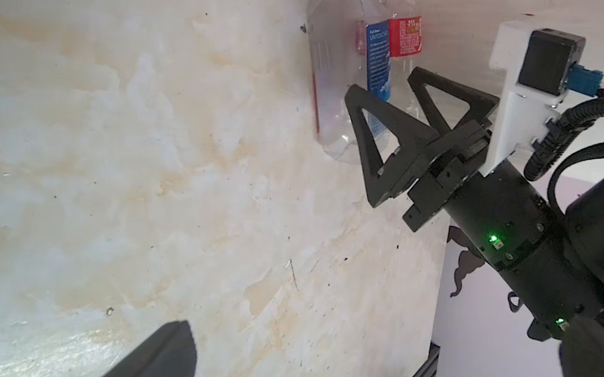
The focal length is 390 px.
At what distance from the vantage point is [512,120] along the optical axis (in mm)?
217

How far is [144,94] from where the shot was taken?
0.695 feet

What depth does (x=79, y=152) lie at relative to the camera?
0.196 metres

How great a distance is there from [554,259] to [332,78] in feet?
0.638

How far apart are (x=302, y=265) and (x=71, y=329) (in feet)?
0.597

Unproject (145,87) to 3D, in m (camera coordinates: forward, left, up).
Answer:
(0.211, 0.077, 0.050)

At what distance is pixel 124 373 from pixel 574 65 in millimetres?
232

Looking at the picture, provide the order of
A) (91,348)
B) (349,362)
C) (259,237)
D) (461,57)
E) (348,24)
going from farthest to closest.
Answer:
1. (349,362)
2. (461,57)
3. (259,237)
4. (348,24)
5. (91,348)

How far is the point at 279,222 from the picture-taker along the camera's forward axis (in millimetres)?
323

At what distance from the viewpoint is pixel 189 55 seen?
225 millimetres

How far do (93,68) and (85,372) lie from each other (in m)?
0.137

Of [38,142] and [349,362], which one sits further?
[349,362]

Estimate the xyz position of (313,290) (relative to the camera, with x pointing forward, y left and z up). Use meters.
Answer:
(0.387, -0.015, -0.086)

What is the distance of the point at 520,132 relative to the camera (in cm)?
21.9

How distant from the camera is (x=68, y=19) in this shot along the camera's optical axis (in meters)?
0.178

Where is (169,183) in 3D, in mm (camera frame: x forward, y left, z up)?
(236, 71, 5)

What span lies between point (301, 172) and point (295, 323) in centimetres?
12.8

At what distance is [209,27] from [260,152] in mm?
89

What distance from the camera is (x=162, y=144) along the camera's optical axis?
227 mm

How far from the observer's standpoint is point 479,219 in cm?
24.4

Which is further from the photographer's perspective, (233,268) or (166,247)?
(233,268)

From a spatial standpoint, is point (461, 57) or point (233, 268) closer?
point (233, 268)

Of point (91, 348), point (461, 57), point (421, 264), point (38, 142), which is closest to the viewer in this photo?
point (38, 142)
